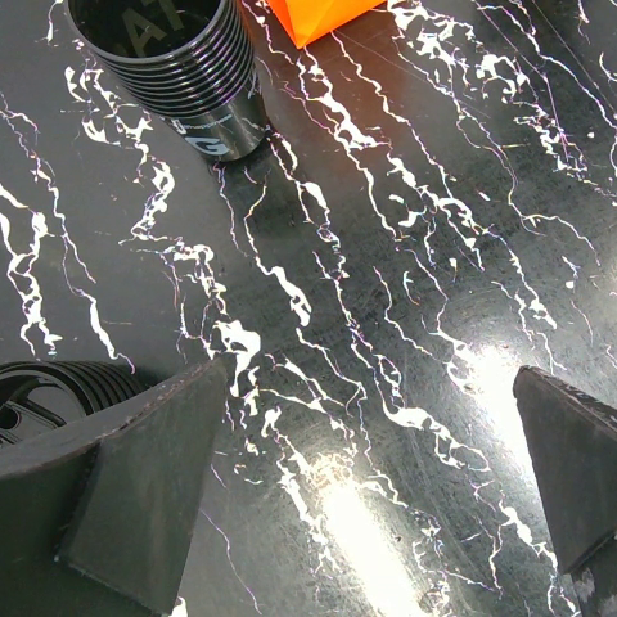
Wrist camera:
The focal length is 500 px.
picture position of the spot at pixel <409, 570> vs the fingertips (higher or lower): Lower.
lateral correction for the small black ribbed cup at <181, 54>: Left.
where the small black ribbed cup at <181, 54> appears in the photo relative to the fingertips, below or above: Above.
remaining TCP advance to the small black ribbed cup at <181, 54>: 7.7 inches.
